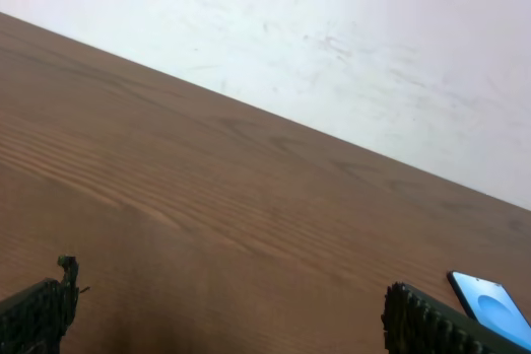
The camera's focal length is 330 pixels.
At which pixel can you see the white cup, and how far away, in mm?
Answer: I can't answer that: there isn't a white cup in the photo.
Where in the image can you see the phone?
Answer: (496, 306)
